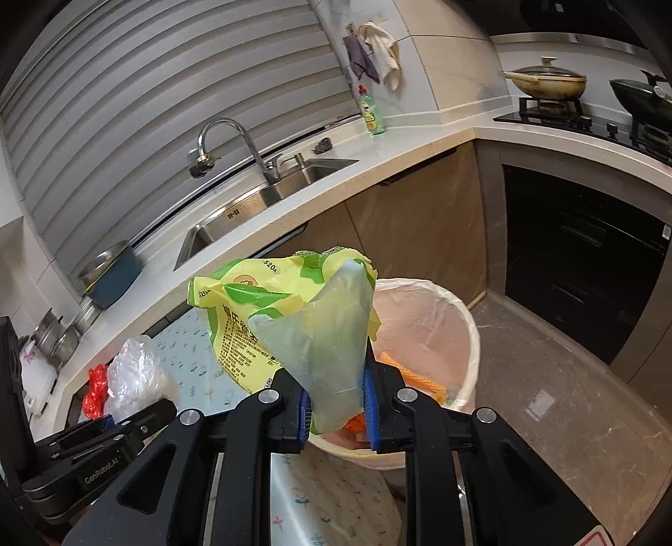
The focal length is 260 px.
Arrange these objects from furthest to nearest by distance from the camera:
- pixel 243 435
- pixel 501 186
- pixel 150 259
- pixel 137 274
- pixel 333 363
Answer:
pixel 150 259
pixel 137 274
pixel 501 186
pixel 333 363
pixel 243 435

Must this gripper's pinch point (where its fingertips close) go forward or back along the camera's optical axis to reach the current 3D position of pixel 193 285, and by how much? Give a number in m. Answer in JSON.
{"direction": "forward", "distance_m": 0.036}

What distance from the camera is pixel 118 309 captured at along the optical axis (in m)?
0.60

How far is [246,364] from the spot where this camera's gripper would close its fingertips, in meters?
0.07

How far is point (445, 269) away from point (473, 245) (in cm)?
16.3

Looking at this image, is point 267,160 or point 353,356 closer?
point 353,356

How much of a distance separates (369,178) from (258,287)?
50.8 cm

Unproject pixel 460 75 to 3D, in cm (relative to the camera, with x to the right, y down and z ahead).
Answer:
(46.6, -78.7, 67.4)

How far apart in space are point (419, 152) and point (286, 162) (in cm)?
56.0

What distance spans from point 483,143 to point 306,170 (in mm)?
642

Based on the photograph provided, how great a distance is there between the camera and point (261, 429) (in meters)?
0.06

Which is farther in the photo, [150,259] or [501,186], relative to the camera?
[150,259]

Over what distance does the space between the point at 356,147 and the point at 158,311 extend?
80.7 cm

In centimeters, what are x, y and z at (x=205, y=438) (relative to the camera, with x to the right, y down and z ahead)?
(-4.0, 4.7, 6.1)

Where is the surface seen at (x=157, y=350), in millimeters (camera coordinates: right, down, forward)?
(-388, 145, 452)

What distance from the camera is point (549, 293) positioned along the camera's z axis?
2.384ft

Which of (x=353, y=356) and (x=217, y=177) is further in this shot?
(x=217, y=177)

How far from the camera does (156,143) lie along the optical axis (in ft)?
2.50

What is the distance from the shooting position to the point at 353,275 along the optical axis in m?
0.11

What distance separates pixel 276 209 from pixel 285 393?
54.5 centimetres

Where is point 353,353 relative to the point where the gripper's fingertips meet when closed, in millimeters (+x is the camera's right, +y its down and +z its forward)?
(5, -9, -29)

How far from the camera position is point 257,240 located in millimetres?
528

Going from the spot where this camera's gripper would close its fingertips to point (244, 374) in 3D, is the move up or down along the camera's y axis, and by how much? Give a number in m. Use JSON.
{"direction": "down", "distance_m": 0.025}

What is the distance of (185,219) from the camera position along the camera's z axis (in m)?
0.92

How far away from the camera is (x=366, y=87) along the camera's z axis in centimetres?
92.1

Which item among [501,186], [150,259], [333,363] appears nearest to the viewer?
[333,363]

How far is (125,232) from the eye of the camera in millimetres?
849
